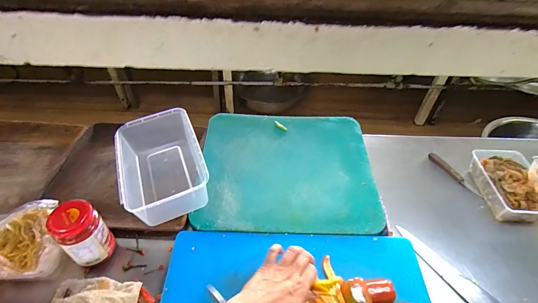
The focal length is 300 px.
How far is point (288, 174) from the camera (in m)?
0.696
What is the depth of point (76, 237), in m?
0.487
